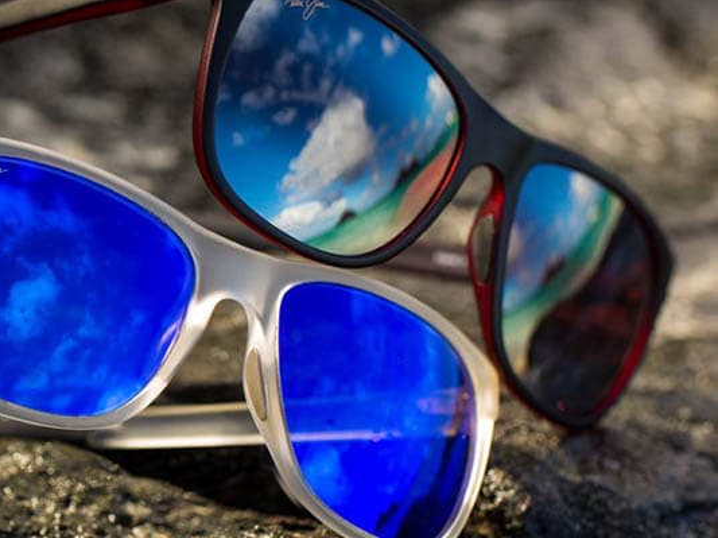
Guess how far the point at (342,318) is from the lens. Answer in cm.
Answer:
29.2 cm
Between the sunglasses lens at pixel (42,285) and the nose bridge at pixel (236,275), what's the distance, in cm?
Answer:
3.7 cm
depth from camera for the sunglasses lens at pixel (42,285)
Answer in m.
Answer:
0.272 m
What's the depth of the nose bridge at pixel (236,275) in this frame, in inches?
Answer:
11.3 in
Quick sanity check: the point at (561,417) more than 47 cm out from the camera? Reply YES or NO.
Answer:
NO
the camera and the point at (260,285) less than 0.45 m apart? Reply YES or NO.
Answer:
YES
